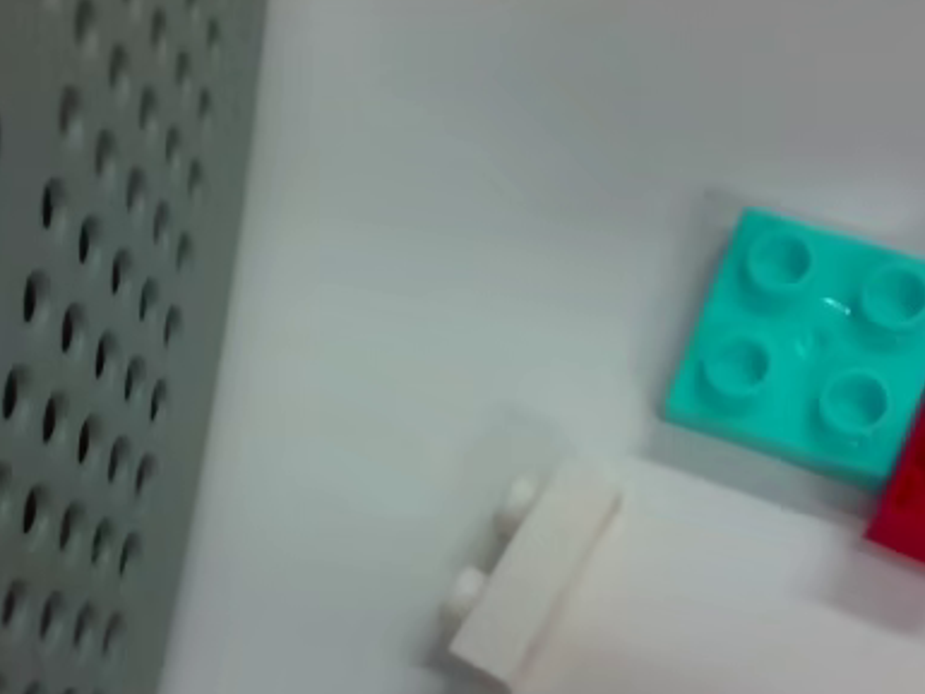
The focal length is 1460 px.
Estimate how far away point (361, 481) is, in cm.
22.1
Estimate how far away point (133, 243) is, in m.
0.17
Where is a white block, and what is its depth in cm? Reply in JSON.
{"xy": [503, 606], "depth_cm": 19.9}
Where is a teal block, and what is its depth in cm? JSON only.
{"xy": [818, 332], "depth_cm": 20.3}
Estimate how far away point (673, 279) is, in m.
0.22
